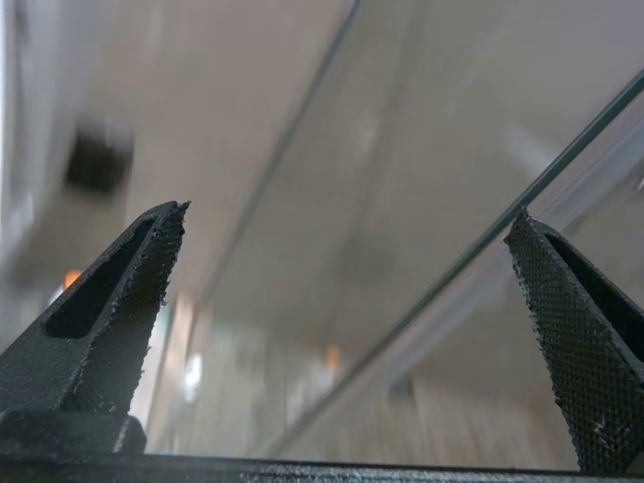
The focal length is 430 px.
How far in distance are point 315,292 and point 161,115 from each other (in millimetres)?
472

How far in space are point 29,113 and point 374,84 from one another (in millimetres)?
457

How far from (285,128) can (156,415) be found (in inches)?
22.74

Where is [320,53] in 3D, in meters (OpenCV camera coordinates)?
(-0.003, -0.283, 0.652)

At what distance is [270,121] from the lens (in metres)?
0.718

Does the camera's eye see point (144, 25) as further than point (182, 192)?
No

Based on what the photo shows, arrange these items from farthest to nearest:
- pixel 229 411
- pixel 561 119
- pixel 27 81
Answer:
pixel 229 411 → pixel 561 119 → pixel 27 81

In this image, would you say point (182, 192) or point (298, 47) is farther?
point (182, 192)

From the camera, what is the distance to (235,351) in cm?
97.6

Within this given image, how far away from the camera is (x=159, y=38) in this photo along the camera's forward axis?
621 millimetres

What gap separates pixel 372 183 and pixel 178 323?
1.740ft

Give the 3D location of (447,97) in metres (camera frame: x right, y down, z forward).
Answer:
(0.194, -0.225, 0.683)

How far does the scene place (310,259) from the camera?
2.904ft

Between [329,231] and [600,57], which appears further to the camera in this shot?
[329,231]

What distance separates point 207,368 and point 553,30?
2.817 ft

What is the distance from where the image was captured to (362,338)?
102.2cm

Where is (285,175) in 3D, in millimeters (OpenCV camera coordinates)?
(-66, -116, 762)

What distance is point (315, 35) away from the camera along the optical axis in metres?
0.635

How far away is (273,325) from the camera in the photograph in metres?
1.009

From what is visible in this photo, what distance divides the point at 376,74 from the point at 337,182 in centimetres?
19.6

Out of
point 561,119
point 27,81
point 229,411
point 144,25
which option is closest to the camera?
point 27,81

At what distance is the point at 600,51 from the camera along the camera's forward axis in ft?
2.148

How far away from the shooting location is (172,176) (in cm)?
77.2
